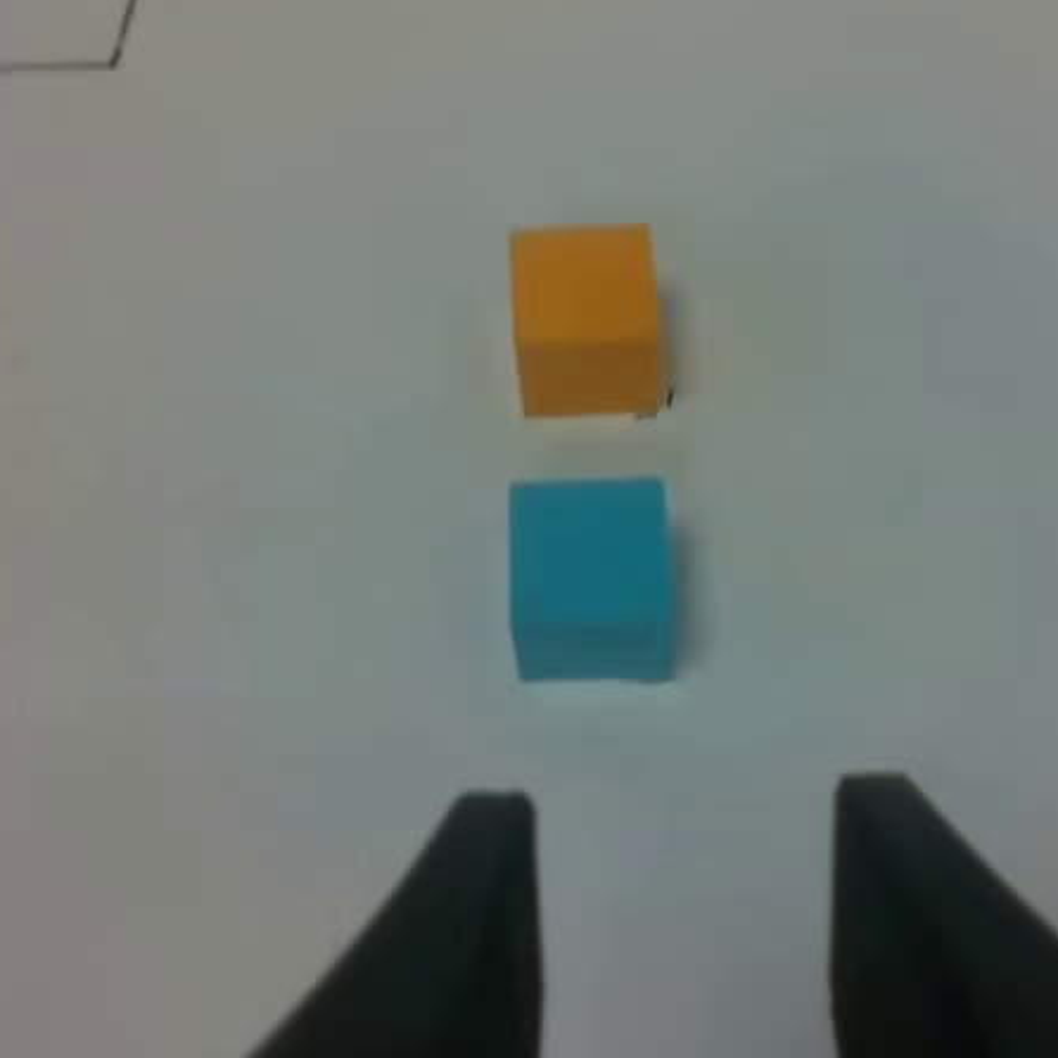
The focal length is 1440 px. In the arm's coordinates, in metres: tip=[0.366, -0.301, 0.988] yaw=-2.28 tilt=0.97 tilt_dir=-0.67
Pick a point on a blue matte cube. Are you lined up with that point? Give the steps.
Blue matte cube: at (589, 546)
Going straight down, the gripper lands: below the picture
Gap right in the picture ≈ -0.014 m
Gap up in the picture ≈ 0.145 m
Picture right, in the arm's axes = (cos(yaw), sin(yaw)) = (cos(-2.28), sin(-2.28)) = (-0.651, -0.759)
Picture up, in the arm's axes = (-sin(yaw), cos(yaw)) = (0.759, -0.651)
Move = gap right · picture right + gap up · picture up = -0.014 · (-0.651, -0.759) + 0.145 · (0.759, -0.651) = (0.119, -0.084) m
Target = tip + move = (0.366, -0.301) + (0.119, -0.084) = (0.485, -0.385) m
Length of the move = √(0.119² + (-0.084)²) = 0.146 m
Lined up (within 0.02 m)? 0.146 ≥ 0.02, so no
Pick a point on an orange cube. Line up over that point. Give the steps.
Orange cube: at (584, 281)
Going straight down, the gripper lands: below the picture
Gap right in the picture ≈ -0.015 m
Gap up in the picture ≈ 0.230 m
Picture right, in the arm's axes = (cos(yaw), sin(yaw)) = (cos(-2.28), sin(-2.28)) = (-0.651, -0.759)
Picture up, in the arm's axes = (-sin(yaw), cos(yaw)) = (0.759, -0.651)
Move = gap right · picture right + gap up · picture up = -0.015 · (-0.651, -0.759) + 0.230 · (0.759, -0.651) = (0.184, -0.138) m
Target = tip + move = (0.366, -0.301) + (0.184, -0.138) = (0.550, -0.439) m
Length of the move = √(0.184² + (-0.138)²) = 0.230 m
Lined up to begin with (within 0.02 m)? 0.230 ≥ 0.02, so no
